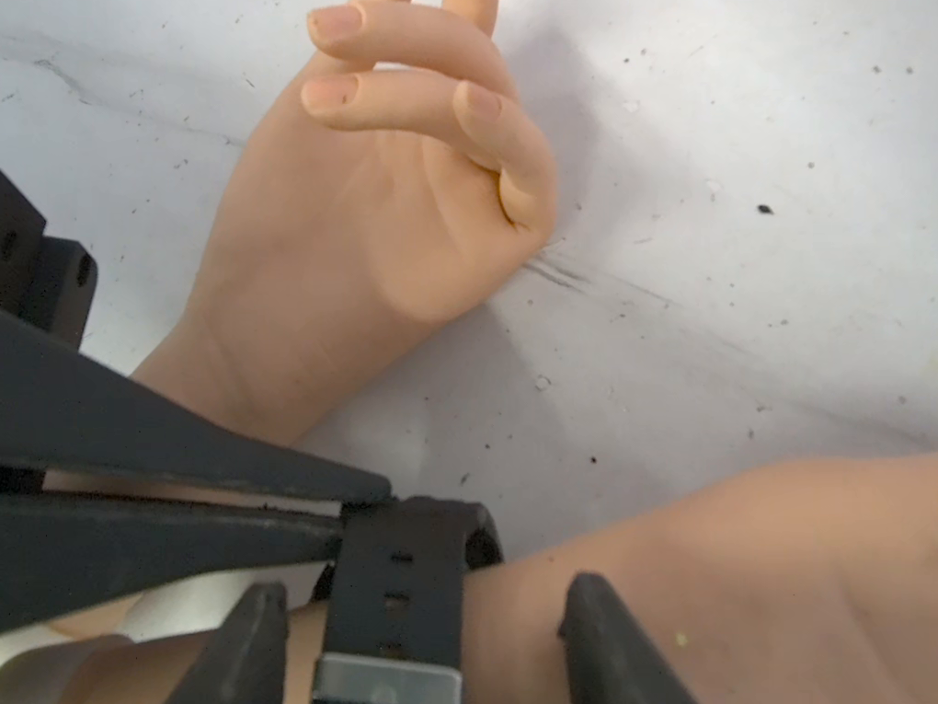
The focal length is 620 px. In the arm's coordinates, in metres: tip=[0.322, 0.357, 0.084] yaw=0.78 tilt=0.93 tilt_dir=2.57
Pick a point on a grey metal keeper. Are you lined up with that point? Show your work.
Grey metal keeper: pixel (387, 686)
Going straight down, the gripper lands at: (423, 616)
Gap right in the image: about -0.003 m
Gap up in the image: about -0.008 m
Image right, in the arm's axes = (cos(yaw), sin(yaw)) = (cos(0.78), sin(0.78)) = (0.711, 0.703)
Image up, in the arm's axes = (-sin(yaw), cos(yaw)) = (-0.703, 0.711)
Move = gap right * image right + gap up * image up = -0.003 * (0.711, 0.703) + (-0.008) * (-0.703, 0.711) = (0.003, -0.008) m
New position = tip + move = (0.322, 0.357) + (0.003, -0.008) = (0.325, 0.349) m
Length of the move = sqrt(0.003^2 + (-0.008)^2) = 0.009 m
Lined up (within 0.02 m)? 0.009 < 0.02, so yes
